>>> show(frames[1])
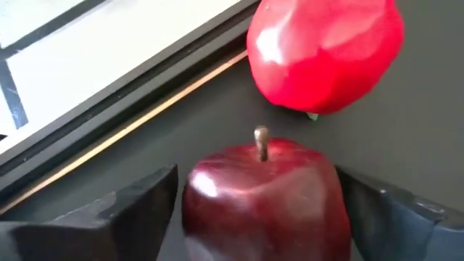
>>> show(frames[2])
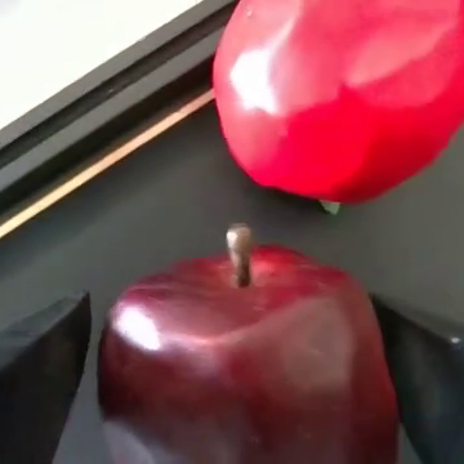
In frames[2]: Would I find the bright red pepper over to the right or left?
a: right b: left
a: right
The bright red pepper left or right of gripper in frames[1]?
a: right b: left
a: right
